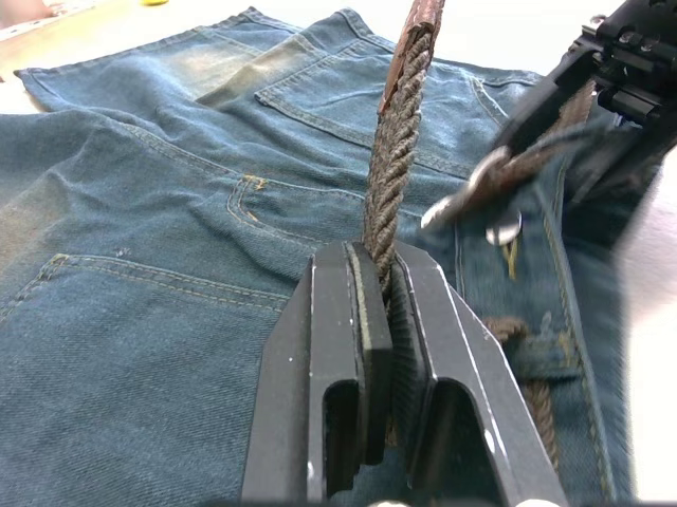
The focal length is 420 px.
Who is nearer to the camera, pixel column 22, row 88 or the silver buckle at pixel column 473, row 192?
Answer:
The silver buckle at pixel column 473, row 192.
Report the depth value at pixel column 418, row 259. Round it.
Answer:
8 centimetres.
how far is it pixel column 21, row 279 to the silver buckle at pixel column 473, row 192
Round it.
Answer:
24 centimetres.
